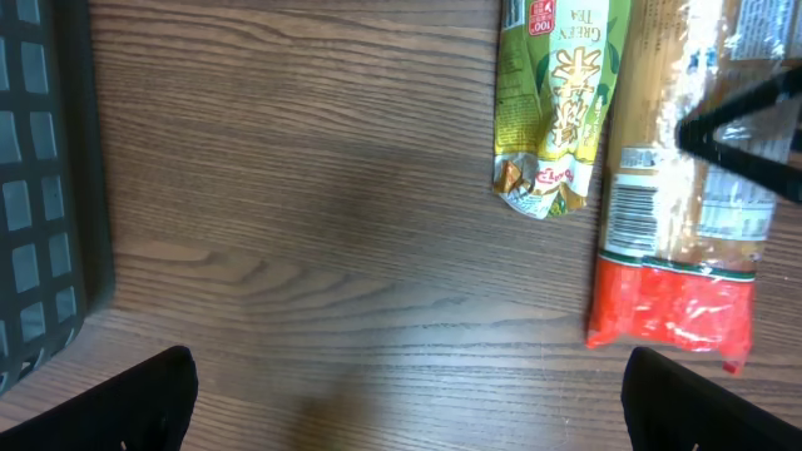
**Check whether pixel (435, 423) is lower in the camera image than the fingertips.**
yes

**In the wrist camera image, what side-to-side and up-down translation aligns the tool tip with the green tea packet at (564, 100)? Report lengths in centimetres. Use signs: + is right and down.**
+7.7, -4.1

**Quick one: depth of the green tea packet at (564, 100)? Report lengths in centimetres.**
19.3

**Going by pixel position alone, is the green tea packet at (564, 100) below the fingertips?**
no

